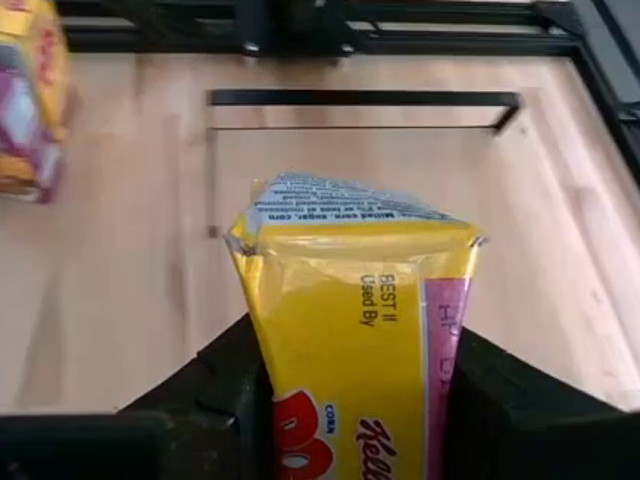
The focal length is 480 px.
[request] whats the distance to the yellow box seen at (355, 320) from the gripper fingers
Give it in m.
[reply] About 0.039 metres from the yellow box seen at (355, 320).
